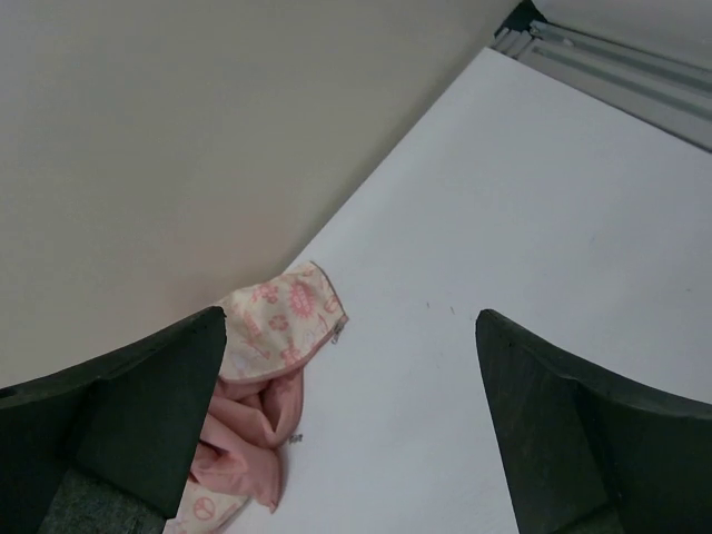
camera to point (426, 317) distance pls approximately 516mm
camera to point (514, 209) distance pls approximately 491mm
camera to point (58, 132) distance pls approximately 556mm
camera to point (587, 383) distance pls approximately 84mm
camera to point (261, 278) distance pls approximately 807mm
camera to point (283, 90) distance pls approximately 616mm
